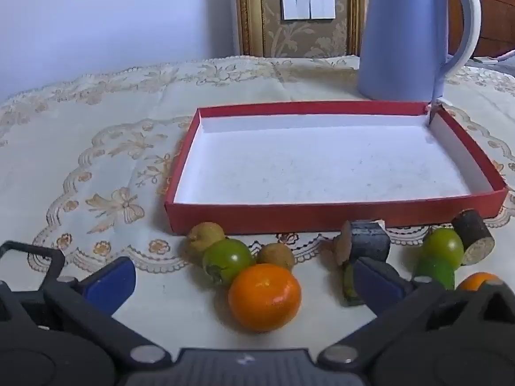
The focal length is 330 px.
Going sideways from the right border of the picture to the blue kettle, would the path cross the green tomato @ column 226, row 258's horizontal position?
[A] no
[B] yes
[A]

If you stood facing the lens, would the blue kettle be on your right compared to the smaller orange @ column 266, row 294?
[A] no
[B] yes
[A]

